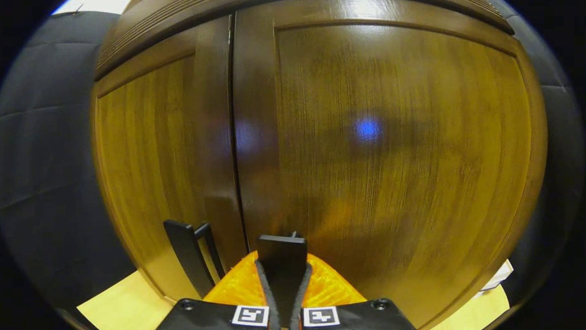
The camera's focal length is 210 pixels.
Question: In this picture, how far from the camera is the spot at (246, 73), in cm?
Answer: roughly 12.3 cm

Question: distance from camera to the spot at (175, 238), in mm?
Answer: roughly 138 mm

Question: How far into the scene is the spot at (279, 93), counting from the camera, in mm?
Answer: roughly 124 mm

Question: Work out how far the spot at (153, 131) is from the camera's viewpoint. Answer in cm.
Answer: roughly 15.9 cm

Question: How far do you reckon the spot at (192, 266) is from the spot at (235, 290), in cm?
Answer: roughly 8.6 cm

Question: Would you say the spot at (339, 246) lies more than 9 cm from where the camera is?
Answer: yes

